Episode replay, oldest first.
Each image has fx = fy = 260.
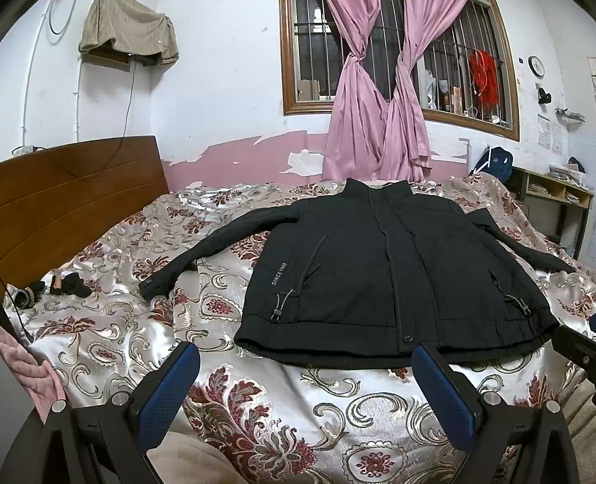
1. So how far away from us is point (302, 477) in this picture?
~0.177 m.
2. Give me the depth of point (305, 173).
~1.575 m.
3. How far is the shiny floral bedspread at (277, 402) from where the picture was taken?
~0.245 m.
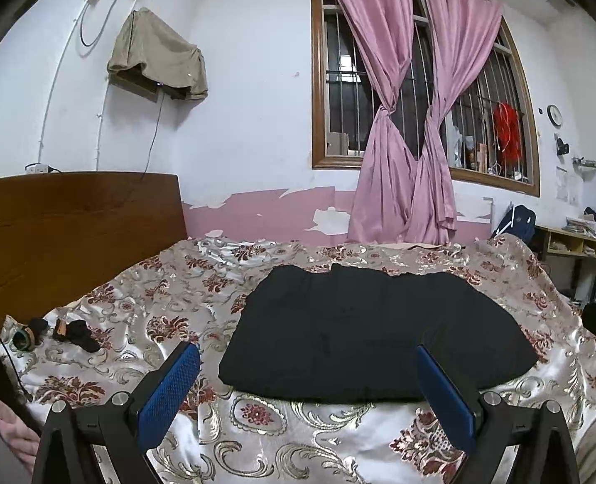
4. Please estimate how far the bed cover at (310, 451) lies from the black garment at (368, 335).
~0.179 m.
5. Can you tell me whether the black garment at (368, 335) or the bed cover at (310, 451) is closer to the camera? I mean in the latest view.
The bed cover.
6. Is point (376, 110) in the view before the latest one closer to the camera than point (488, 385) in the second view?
No.
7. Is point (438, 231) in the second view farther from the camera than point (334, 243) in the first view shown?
Yes.
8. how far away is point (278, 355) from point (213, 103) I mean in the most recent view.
~1.671 m.
